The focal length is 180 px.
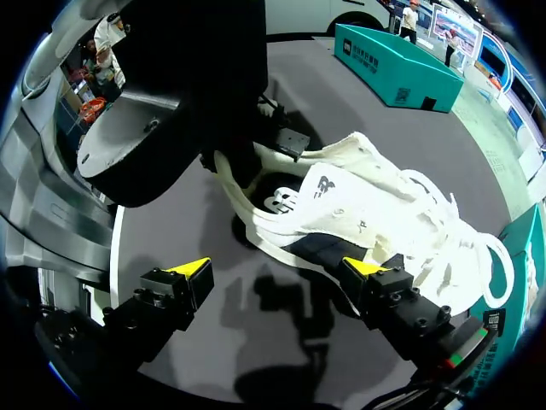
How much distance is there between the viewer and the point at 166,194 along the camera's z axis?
11.09 inches

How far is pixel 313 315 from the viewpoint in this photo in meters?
0.180

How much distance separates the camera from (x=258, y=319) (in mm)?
184

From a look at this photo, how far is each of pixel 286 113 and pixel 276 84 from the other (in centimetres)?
13.3

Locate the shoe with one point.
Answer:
(359,200)

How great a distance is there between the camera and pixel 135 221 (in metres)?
0.264

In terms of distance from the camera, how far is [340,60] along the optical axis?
1.567 ft

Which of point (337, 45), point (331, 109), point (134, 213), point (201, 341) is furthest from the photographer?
point (337, 45)

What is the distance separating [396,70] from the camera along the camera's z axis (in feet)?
0.838

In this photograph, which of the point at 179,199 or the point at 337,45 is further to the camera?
the point at 337,45

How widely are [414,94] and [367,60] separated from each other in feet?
0.507

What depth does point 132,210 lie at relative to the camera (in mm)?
276

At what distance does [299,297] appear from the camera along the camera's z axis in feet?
0.630

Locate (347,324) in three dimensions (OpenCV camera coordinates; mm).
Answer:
(86, 155, 168)

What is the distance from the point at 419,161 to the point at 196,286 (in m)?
0.381

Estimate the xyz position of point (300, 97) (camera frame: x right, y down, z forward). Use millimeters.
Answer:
(54, -224, 366)

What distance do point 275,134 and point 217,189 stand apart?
199 millimetres

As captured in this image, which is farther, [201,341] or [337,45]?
[337,45]
